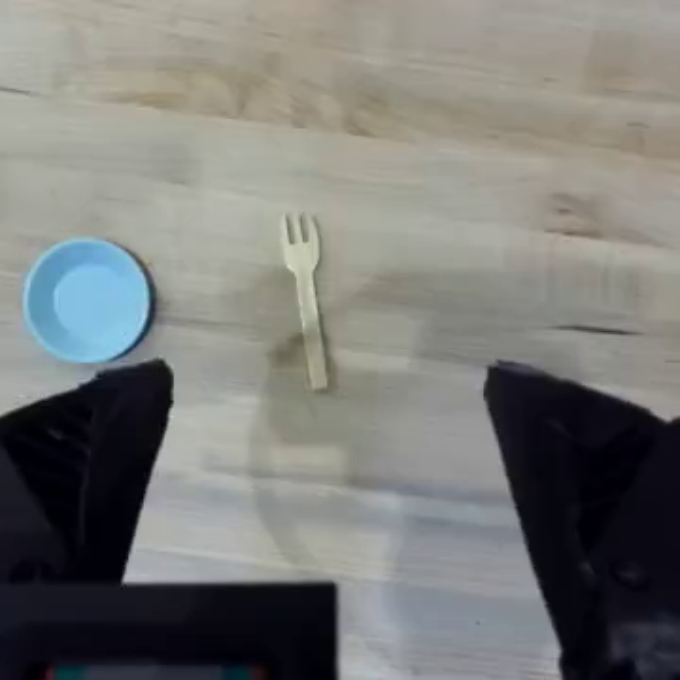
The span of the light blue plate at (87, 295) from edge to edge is 8.0 cm.
